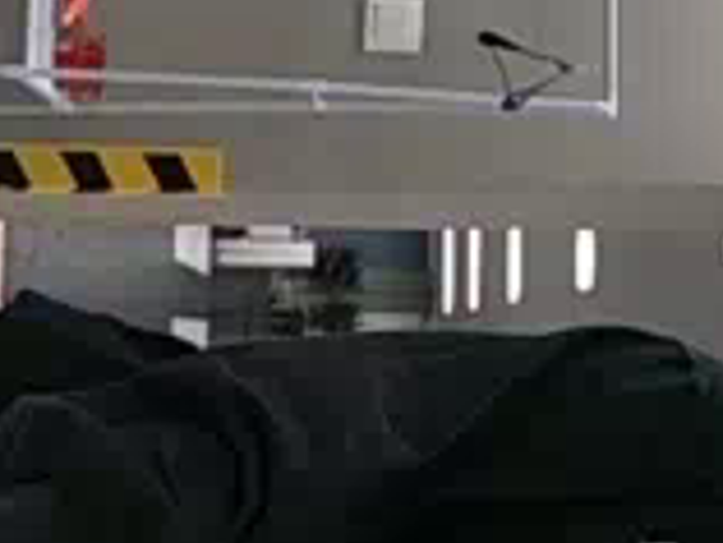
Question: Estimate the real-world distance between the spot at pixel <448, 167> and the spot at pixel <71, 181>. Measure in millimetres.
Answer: Best guess: 839mm.

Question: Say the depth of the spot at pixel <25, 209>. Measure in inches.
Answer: 102.4in from the camera.

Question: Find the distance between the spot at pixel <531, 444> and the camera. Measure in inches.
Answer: It's 27.1in away.

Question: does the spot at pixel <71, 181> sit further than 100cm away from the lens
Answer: Yep.

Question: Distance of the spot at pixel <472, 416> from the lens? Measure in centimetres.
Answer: The spot at pixel <472, 416> sits about 69.0cm away.

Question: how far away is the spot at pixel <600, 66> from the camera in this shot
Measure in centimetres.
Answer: Somewhere near 220.6cm.

